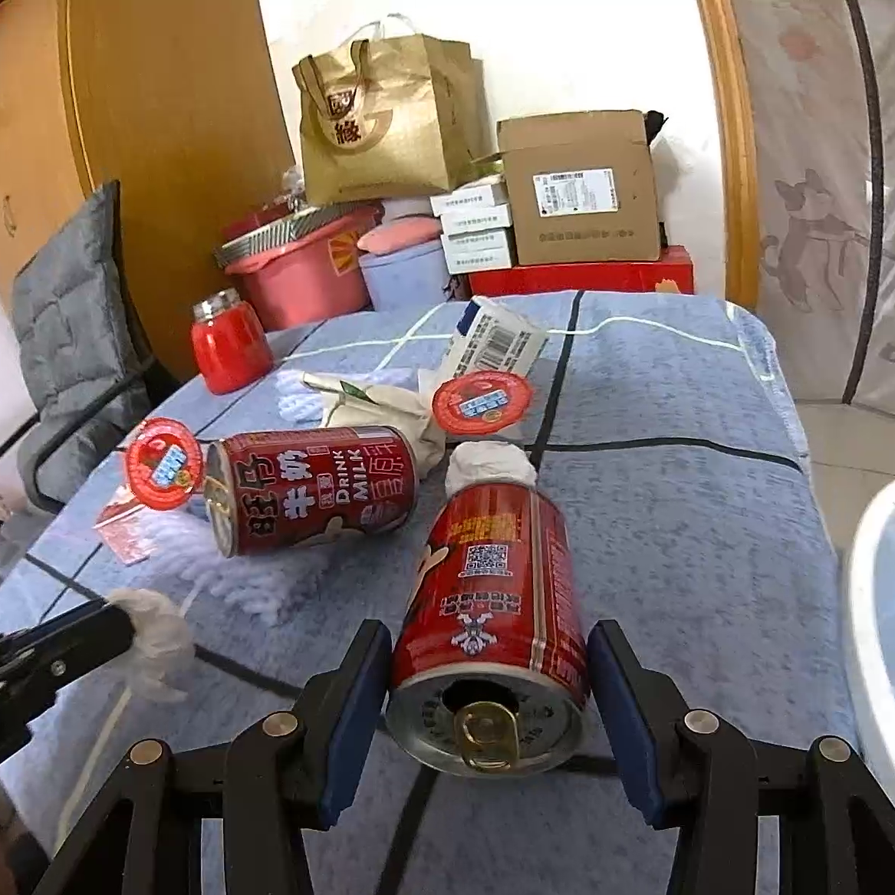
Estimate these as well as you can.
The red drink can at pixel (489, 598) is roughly 4.4cm across.
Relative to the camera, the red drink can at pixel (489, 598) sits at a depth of 10.9cm.
